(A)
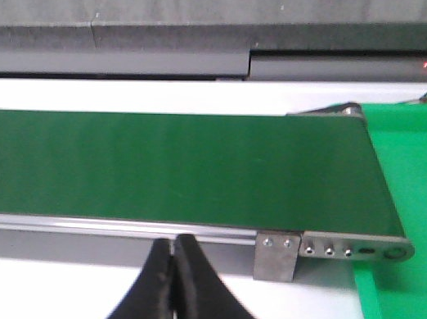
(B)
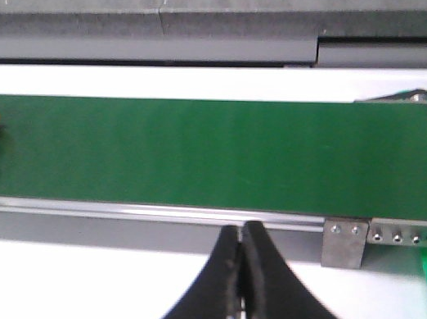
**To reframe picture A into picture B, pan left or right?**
left

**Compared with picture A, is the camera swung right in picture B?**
no

